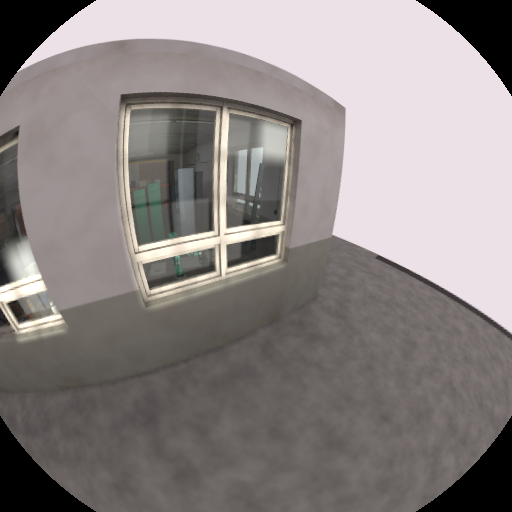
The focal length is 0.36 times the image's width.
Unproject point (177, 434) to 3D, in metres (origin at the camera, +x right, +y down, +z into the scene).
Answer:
(-0.743, 1.689, 1.005)

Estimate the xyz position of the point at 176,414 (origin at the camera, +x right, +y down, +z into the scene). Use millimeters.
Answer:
(-796, 1587, 1204)

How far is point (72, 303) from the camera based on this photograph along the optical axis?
34.99 inches

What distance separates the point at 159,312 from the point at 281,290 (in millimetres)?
1533

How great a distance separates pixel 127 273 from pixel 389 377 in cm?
308.7

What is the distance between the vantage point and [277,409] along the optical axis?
4.516 ft

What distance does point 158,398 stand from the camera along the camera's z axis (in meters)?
1.317

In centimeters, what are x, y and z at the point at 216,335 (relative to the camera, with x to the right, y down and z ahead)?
(-47.0, 94.6, 199.1)

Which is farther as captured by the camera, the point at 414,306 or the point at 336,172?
the point at 414,306

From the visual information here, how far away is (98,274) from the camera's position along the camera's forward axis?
3.263ft

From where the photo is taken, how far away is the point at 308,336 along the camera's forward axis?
2306mm

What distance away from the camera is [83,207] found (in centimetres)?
78.1

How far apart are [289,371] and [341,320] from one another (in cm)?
127.7

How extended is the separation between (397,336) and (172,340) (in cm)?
324.0

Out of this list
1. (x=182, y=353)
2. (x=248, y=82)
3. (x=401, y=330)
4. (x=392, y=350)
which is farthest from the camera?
(x=401, y=330)

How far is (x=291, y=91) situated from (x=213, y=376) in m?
3.133

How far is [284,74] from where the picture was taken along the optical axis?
3.684ft

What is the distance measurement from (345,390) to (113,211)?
276.2 cm

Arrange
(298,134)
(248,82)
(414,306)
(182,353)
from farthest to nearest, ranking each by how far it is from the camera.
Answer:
(414,306)
(182,353)
(298,134)
(248,82)

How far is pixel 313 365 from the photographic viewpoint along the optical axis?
187.2 cm

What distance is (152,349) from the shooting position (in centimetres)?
152.0

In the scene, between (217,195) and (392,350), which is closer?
(217,195)

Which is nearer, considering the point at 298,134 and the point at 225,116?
the point at 225,116
